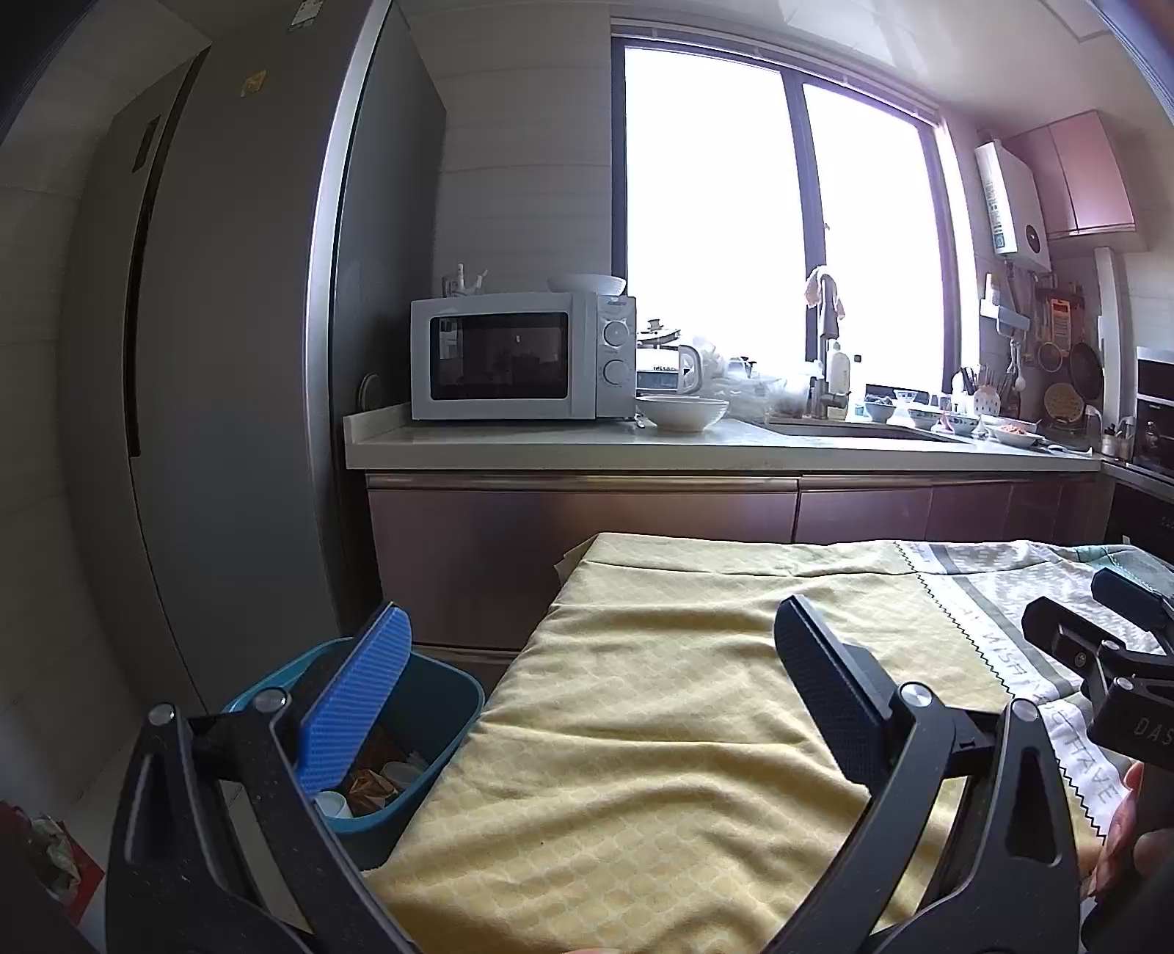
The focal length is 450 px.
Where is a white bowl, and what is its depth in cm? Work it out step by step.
Location: (674, 412)
Endpoints: (639, 410), (722, 416)
Size in pixels = sqrt((722 - 639)^2 + (416 - 410)^2) = 83 px
Actual size ≈ 16.1 cm
Depth = focal length * actual size / size in pixels = 450 * 16.1 / 83 = 87.3 cm
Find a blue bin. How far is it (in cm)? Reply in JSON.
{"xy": [434, 704], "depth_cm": 35.8}
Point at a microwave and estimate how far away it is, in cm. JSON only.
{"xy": [523, 356], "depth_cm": 84.3}
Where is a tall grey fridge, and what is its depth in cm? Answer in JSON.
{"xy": [250, 249], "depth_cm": 49.4}
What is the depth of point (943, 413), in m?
1.110
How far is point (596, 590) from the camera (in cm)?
39.1
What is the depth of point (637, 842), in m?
0.150
